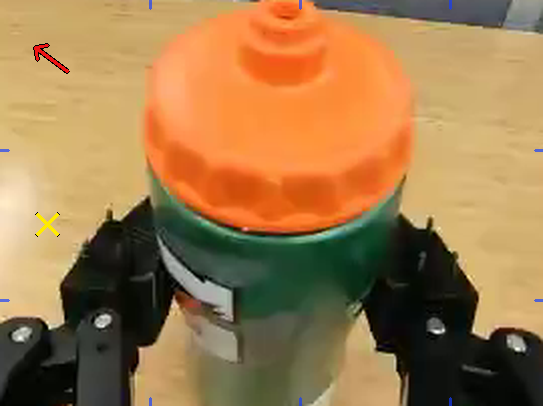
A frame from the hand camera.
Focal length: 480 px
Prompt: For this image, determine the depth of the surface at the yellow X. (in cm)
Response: 37.6

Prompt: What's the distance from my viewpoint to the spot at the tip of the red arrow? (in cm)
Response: 52.1

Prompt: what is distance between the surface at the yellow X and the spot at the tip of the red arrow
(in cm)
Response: 25.9

